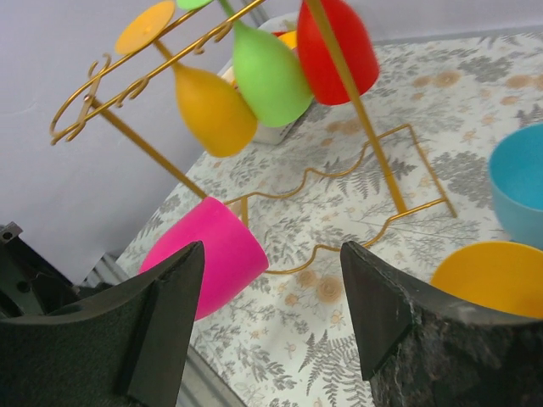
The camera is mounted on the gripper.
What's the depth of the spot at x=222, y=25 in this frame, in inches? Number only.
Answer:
9.5
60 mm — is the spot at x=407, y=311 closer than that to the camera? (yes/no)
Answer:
no
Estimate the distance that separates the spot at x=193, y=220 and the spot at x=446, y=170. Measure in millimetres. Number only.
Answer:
374
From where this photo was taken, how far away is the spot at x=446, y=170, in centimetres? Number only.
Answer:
46.6
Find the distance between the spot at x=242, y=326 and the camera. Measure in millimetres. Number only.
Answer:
488
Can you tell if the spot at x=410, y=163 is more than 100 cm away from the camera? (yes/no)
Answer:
no
